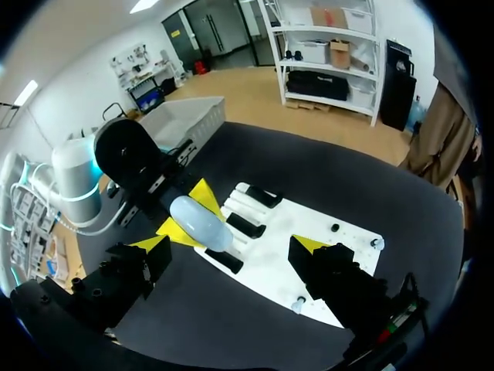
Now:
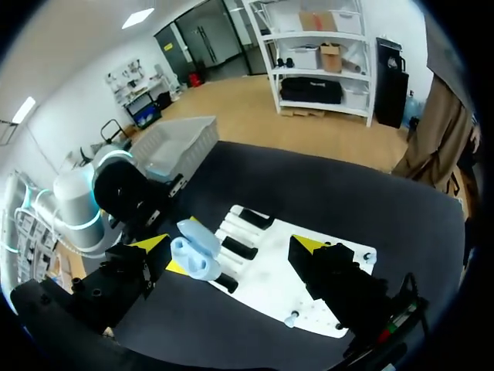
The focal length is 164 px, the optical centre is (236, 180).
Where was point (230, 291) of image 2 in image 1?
[234, 272]
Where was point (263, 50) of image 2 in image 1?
[272, 41]
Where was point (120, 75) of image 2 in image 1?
[125, 59]
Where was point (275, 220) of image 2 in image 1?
[283, 200]
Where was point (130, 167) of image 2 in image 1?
[137, 125]
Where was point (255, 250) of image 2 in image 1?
[263, 227]
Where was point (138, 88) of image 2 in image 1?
[143, 73]
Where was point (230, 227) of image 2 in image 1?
[235, 205]
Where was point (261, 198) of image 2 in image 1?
[268, 177]
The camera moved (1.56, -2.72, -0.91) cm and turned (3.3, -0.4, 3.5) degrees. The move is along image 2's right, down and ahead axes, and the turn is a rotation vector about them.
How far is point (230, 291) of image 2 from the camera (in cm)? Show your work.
In image 1: (234, 272)
Lens distortion: too large to triangulate
Depth ≈ 19.7 cm
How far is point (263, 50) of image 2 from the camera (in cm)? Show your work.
In image 1: (272, 41)
Lens distortion: too large to triangulate
Depth ≈ 127.8 cm
